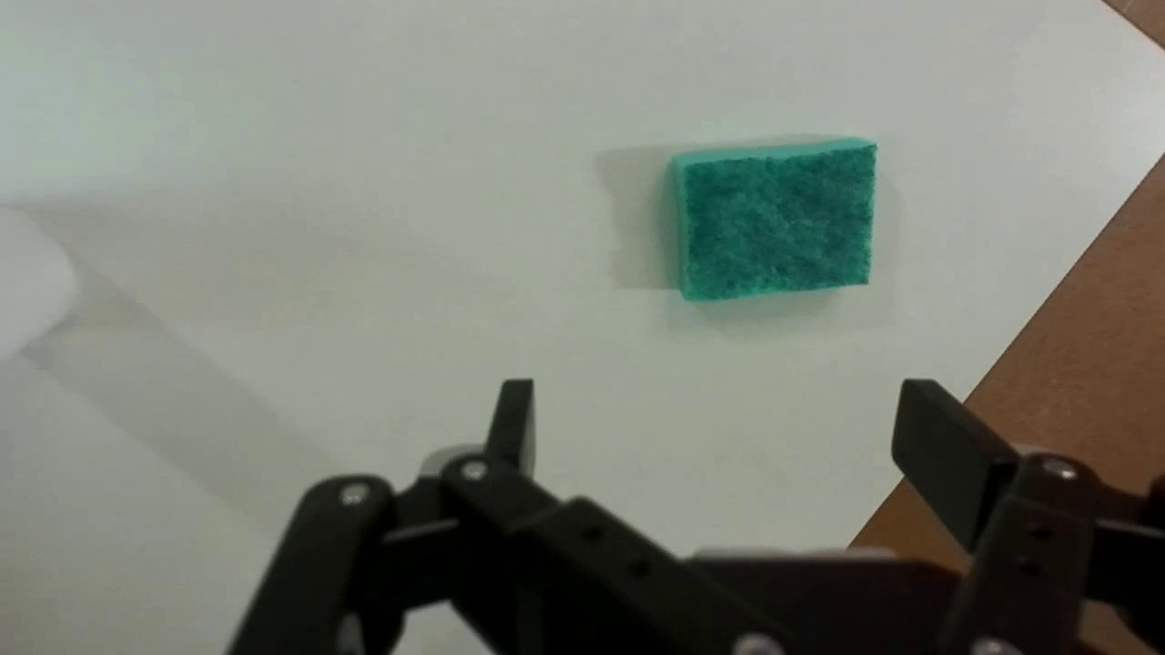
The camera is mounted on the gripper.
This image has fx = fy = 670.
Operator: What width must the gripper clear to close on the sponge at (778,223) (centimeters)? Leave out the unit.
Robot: 8.3
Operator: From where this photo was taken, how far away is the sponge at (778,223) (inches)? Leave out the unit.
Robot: 10.8
